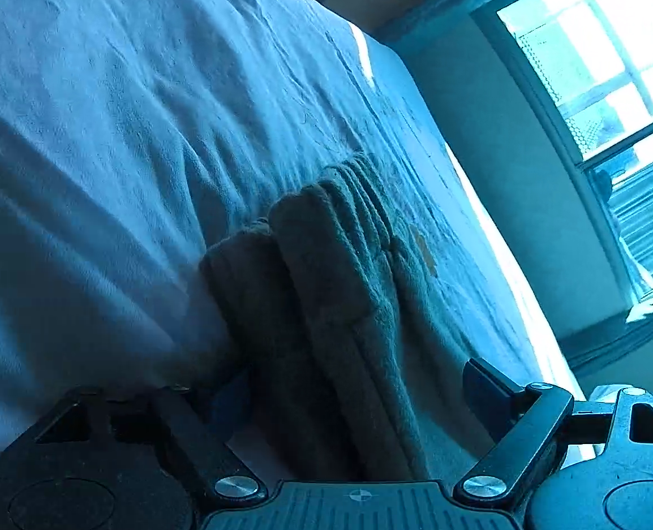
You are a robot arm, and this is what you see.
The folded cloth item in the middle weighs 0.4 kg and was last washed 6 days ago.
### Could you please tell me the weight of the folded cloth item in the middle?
The folded cloth item weighs 0.4 kg.

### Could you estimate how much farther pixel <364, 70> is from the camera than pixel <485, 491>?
approx. 51.6 centimeters

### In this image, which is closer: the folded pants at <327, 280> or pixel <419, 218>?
the folded pants at <327, 280>

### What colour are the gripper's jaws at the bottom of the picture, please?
The gripper's jaws are black.

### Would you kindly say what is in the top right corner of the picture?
A window

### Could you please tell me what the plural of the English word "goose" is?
The plural of "goose" is "geese".

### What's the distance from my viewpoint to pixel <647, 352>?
approx. 165.8 centimeters

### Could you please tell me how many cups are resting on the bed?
There are no cups on the bed.

